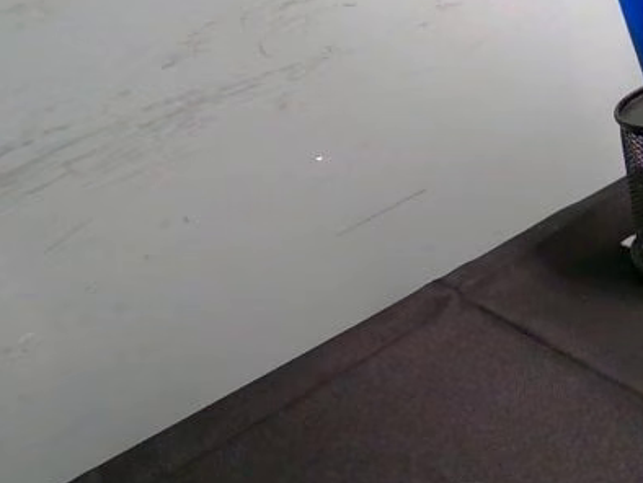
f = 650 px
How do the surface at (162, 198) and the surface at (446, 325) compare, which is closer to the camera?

surface at (446, 325)

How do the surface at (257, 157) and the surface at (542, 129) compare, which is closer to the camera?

surface at (257, 157)

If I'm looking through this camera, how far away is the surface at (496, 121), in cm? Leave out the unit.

75.7

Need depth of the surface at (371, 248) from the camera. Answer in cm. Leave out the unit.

75.1

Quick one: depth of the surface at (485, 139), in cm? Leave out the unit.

75.9

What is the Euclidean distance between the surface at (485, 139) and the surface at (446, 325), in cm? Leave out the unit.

40.3

